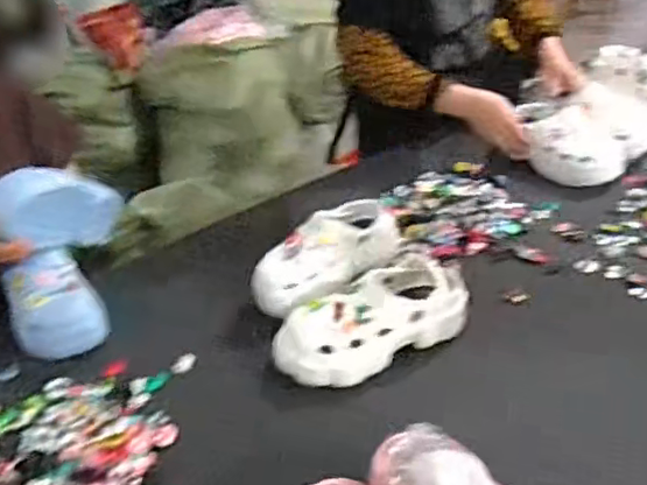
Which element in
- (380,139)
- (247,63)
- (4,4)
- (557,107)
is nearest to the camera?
(557,107)

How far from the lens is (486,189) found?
4.115 ft

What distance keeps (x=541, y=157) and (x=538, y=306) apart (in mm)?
381

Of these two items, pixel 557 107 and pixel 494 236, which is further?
pixel 557 107

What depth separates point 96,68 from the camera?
2261mm

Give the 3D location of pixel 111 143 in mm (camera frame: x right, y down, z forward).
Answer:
(-689, -321, 2238)

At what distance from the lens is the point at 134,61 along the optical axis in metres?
2.311

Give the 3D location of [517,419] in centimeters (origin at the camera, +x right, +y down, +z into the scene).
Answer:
(27.6, 25.2, 98.3)

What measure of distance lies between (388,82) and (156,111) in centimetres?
109.3

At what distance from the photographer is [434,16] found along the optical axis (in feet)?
4.233

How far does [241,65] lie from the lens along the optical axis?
2.055m

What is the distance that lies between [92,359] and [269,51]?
136.1 centimetres

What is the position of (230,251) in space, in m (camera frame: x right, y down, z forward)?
(-0.160, 0.015, 1.180)

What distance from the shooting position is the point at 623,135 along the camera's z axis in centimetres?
124.1

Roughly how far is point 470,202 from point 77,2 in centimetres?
179.9

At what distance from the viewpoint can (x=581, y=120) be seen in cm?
125.6

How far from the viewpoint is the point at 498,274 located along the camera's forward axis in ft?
3.528

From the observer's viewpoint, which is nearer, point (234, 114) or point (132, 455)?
point (132, 455)

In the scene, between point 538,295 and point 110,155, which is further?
point 110,155

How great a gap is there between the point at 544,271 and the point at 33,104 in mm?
978

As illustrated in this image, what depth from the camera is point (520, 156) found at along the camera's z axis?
52.22 inches

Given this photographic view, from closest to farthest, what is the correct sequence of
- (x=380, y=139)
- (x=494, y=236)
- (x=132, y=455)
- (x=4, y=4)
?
(x=132, y=455) → (x=494, y=236) → (x=380, y=139) → (x=4, y=4)

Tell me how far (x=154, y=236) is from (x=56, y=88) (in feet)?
3.427
